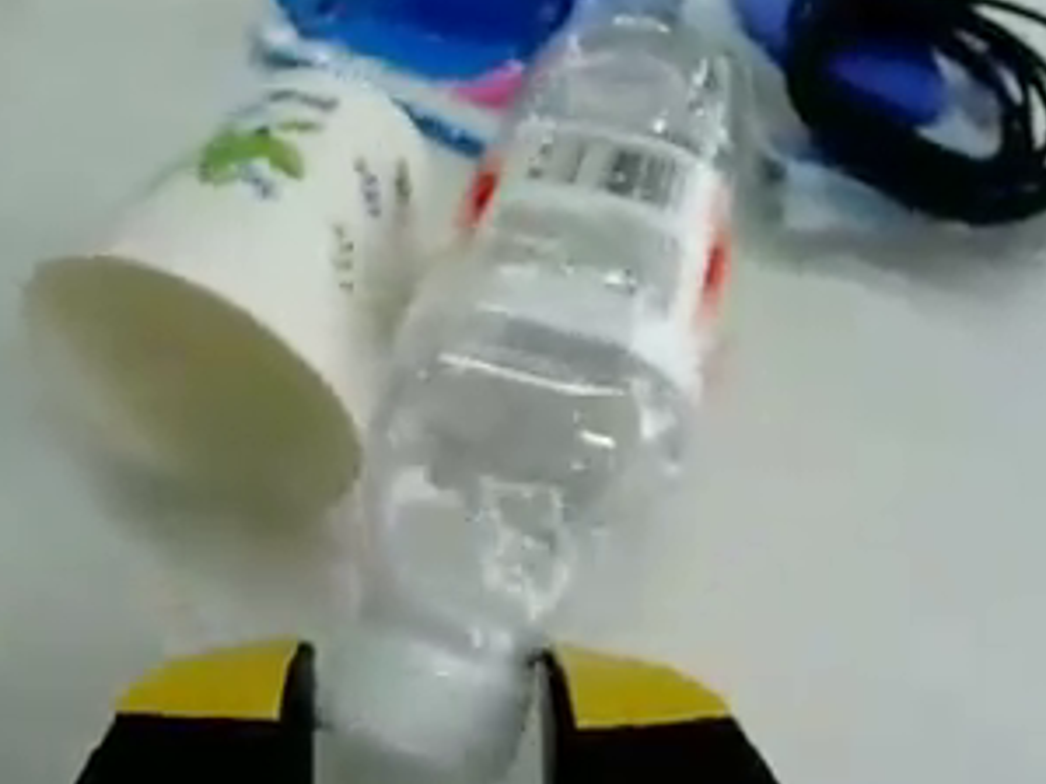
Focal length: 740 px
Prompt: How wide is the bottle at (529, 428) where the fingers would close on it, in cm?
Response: 4.9 cm.

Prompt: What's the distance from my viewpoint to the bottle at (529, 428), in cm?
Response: 11.1 cm.

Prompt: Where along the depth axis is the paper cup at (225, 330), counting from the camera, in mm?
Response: 117 mm.

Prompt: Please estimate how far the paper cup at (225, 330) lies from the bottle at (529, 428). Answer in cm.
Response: 5.1 cm.

